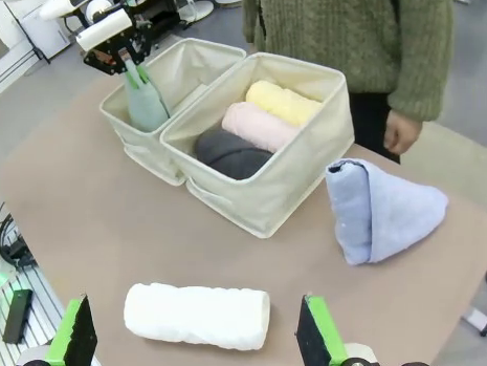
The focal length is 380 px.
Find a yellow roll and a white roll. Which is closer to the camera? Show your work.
Yellow roll: at (284, 104), depth ≈ 67.2 cm
White roll: at (227, 319), depth ≈ 47.4 cm
Compare the depths: 47.4 < 67.2
Answer: white roll
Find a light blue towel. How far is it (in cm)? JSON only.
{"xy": [386, 212], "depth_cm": 44.7}
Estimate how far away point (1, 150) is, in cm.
301.4
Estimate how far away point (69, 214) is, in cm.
83.0
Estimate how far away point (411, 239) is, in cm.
48.8
